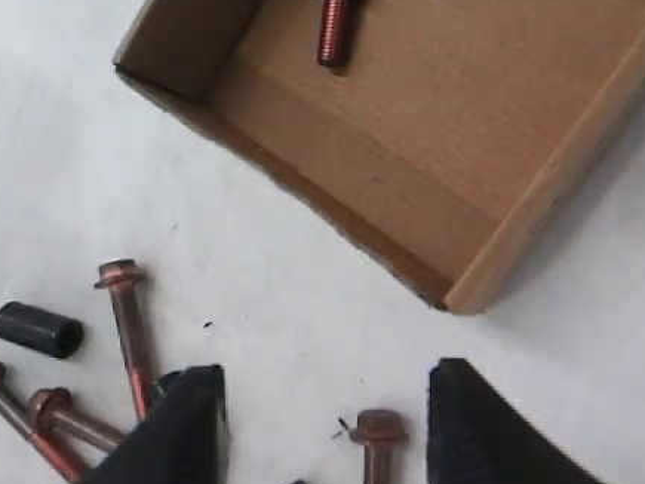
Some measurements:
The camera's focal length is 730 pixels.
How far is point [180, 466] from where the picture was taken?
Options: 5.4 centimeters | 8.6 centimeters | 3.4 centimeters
8.6 centimeters
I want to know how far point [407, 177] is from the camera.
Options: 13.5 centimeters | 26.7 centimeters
26.7 centimeters
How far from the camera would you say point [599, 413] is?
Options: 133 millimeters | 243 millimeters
243 millimeters
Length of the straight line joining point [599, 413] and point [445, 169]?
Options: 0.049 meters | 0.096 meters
0.096 meters
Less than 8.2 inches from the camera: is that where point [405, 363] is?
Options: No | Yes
No
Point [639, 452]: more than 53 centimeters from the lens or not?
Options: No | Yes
No
